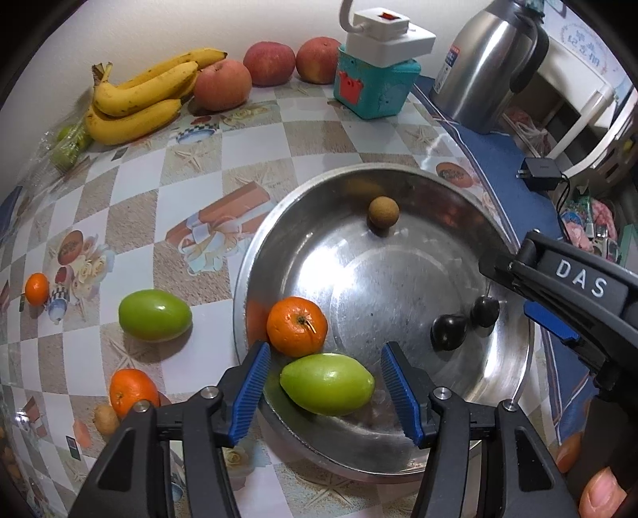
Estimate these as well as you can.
the small brown round fruit at x=384, y=209 - width: 1.0 inches
d(the steel bowl at x=379, y=286, the small brown round fruit at x=384, y=209): 2.3 inches
